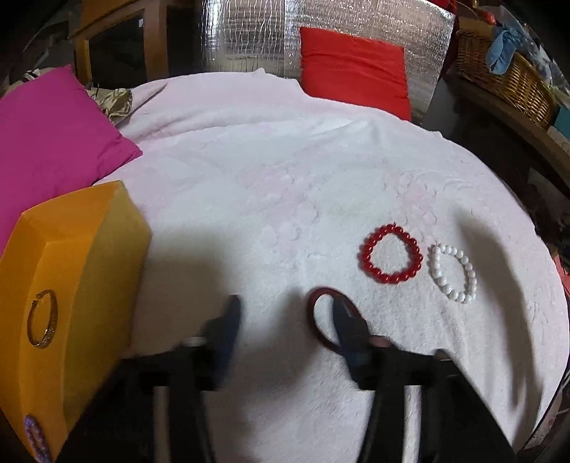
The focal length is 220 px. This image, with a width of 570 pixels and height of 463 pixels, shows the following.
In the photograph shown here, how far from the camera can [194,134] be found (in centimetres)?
33.1

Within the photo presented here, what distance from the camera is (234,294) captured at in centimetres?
15.3

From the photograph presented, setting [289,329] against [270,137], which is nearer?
[289,329]

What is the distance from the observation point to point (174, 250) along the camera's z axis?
170 mm

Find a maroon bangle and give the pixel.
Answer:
(317,313)

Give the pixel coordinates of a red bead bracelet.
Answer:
(392, 254)

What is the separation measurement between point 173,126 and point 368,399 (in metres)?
0.495

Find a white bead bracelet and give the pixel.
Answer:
[452, 272]

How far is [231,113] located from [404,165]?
1.064ft

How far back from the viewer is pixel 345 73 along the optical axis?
52.4 centimetres

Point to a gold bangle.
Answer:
(43, 319)

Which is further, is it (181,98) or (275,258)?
(181,98)

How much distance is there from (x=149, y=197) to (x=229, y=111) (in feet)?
0.839

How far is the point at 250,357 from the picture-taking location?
127mm

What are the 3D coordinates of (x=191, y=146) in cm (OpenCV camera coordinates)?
(-14.8, -15.7, 30.1)

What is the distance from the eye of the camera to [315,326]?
0.472ft

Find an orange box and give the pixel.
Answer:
(71, 256)

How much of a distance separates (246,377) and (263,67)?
3.138 ft

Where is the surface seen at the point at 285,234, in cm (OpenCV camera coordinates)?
(0.1, -0.9, 19.1)

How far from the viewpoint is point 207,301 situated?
0.483 feet

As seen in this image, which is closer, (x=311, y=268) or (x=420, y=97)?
(x=311, y=268)

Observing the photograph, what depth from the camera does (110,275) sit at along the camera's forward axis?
0.353 ft
